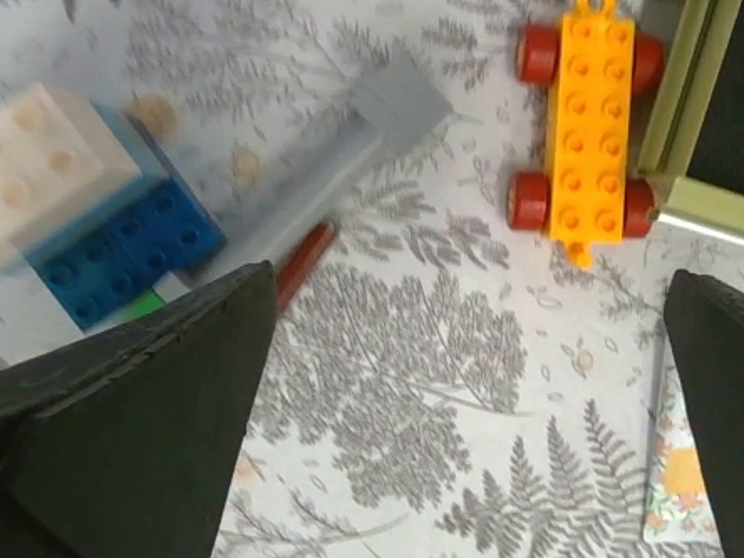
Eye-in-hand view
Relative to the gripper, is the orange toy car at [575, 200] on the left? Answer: No.
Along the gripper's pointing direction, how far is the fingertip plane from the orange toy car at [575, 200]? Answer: That'd be 0.113 m.
